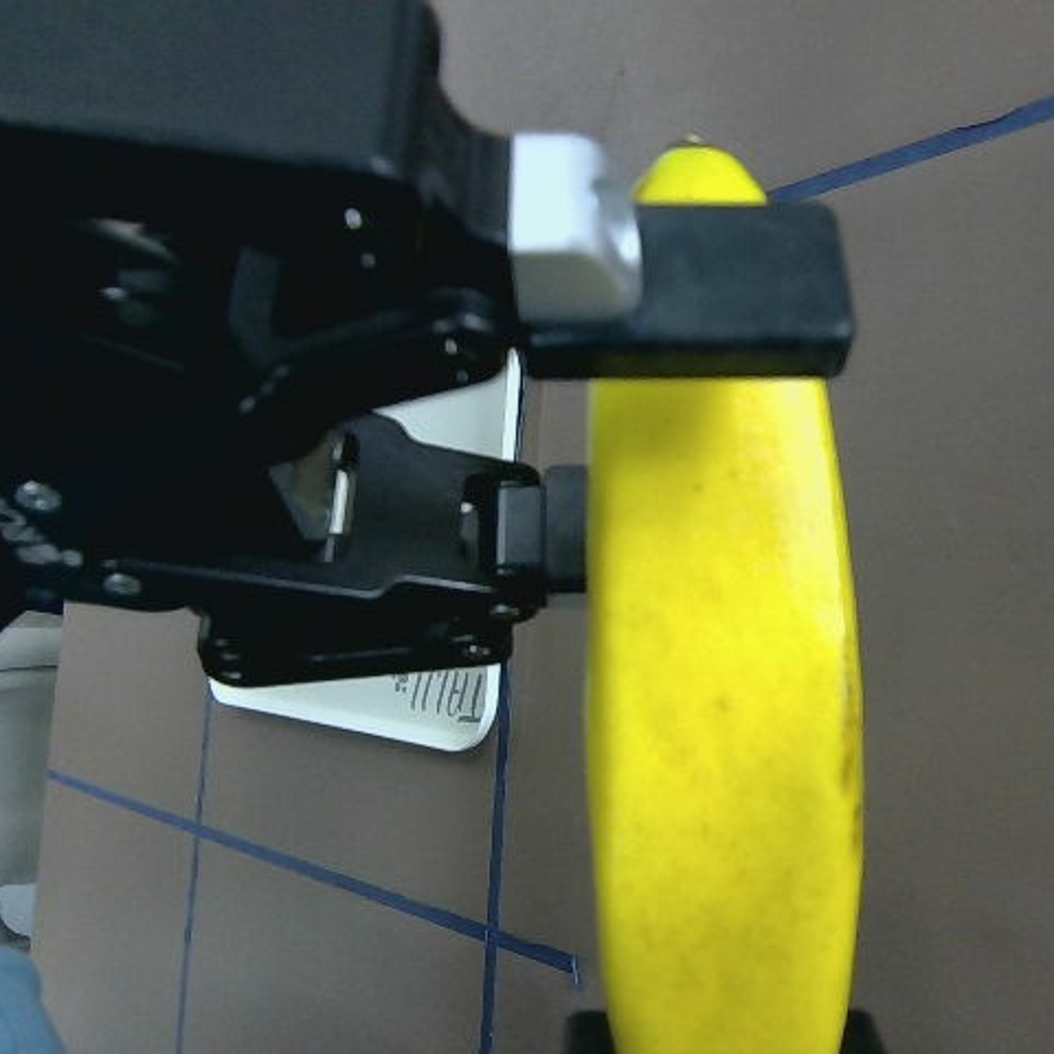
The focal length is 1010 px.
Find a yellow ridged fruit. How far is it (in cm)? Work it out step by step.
Position in the image: (723, 620)
Endpoints: (589, 716), (859, 716)
Size in pixels = 859 - 589 = 270 px
True size ~ 3.8 cm
Depth = focal length * true size / size in pixels = 1010 * 3.8 / 270 = 14.2 cm
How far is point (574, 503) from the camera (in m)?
0.210
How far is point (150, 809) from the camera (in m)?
0.943
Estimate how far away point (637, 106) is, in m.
0.587
